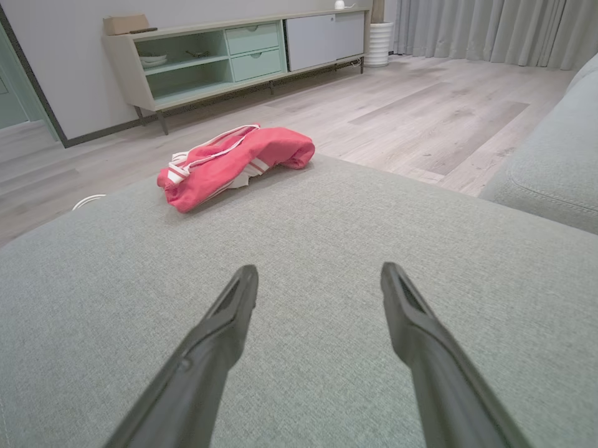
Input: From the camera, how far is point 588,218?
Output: ~0.387 m.
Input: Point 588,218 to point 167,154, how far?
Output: ~1.674 m.
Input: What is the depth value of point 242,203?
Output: ~0.380 m.
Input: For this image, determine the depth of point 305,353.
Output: ~0.201 m.
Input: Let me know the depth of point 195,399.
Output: ~0.061 m.
